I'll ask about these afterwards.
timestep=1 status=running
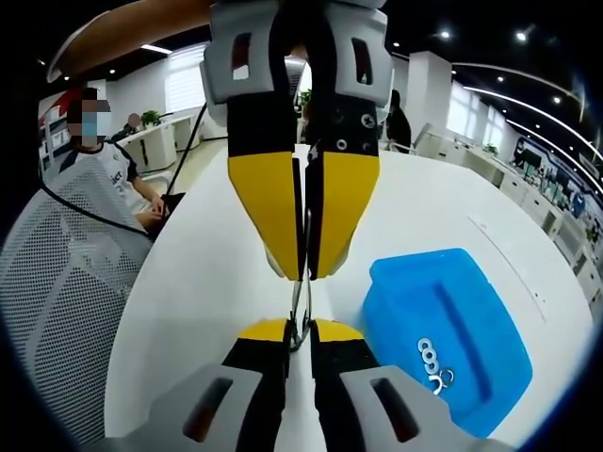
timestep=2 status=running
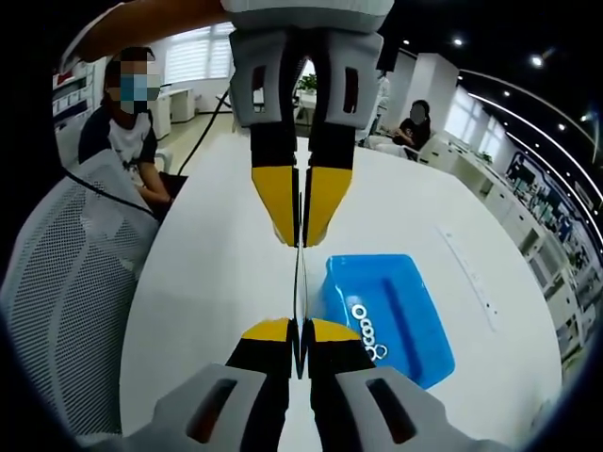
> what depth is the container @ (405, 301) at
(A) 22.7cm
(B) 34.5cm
A
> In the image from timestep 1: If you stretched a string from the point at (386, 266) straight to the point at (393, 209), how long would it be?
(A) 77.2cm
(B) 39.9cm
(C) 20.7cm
C
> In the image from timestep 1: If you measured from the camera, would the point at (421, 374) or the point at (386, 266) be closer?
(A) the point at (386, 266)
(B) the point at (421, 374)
B
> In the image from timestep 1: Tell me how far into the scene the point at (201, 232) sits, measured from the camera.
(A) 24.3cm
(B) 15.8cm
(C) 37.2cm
A
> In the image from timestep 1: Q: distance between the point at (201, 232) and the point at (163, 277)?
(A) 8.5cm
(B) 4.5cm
A
